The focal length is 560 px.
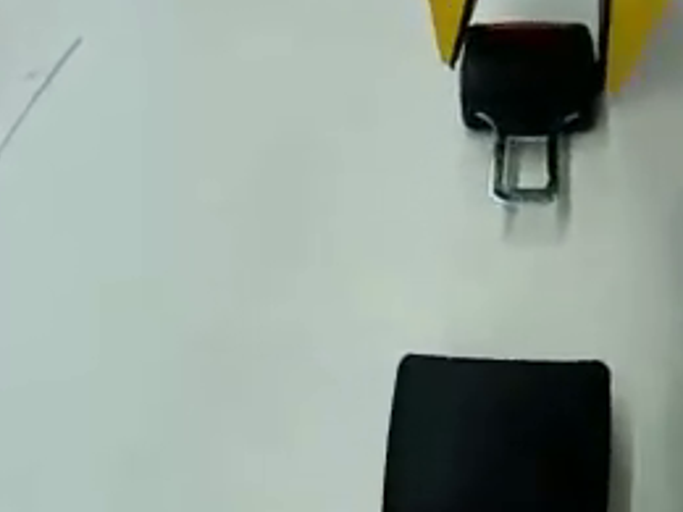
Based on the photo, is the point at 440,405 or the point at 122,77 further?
the point at 122,77

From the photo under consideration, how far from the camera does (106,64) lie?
0.340 metres

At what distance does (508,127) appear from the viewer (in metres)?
0.193

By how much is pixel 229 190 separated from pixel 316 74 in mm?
72

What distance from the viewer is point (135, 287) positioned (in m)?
0.217

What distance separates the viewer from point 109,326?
21.1 cm

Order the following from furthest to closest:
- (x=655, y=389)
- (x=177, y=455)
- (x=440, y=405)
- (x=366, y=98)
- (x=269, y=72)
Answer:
(x=269, y=72) → (x=366, y=98) → (x=177, y=455) → (x=655, y=389) → (x=440, y=405)

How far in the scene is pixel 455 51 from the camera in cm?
20.4

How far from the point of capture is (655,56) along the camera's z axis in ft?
0.681

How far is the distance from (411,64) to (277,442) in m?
0.170

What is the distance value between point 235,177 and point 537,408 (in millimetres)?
164

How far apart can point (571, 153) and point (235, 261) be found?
13.0cm

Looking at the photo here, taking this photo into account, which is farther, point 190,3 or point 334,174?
point 190,3

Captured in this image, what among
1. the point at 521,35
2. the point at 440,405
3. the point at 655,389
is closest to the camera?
the point at 440,405

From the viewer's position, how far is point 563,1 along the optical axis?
244mm

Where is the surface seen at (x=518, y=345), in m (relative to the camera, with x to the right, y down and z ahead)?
(0.052, 0.026, 0.157)

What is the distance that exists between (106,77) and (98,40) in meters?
0.070

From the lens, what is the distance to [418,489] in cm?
10.6

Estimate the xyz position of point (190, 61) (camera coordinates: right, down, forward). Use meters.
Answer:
(-0.090, -0.111, 0.300)

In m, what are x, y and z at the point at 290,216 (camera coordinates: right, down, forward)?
(-0.020, -0.015, 0.210)

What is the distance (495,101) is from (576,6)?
101 millimetres

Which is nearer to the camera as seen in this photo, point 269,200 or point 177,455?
point 177,455

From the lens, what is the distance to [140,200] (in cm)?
24.5
